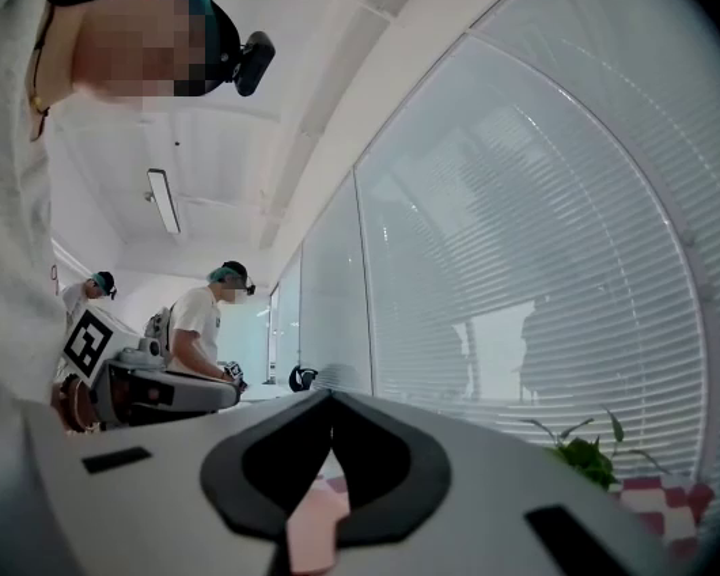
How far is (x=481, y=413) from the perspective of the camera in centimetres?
49.8

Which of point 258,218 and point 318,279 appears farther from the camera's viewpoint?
point 258,218

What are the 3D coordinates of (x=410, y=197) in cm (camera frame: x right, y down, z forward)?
(22.9, -39.7, 86.0)

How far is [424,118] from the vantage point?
2.647ft

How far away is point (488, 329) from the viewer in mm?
541

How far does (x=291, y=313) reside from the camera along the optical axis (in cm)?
225.2

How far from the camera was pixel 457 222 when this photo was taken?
0.663 meters

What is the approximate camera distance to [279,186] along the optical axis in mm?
2625

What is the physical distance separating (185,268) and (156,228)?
0.921 m

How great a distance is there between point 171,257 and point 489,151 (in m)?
4.579

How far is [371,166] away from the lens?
1.158 m

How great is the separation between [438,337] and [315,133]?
2.494m

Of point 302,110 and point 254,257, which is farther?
point 254,257

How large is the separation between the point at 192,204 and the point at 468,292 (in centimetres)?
372.7

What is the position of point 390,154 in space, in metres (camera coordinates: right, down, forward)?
(0.179, -0.725, 1.006)

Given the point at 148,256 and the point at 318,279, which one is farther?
the point at 148,256

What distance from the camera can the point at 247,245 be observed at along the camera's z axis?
12.287ft
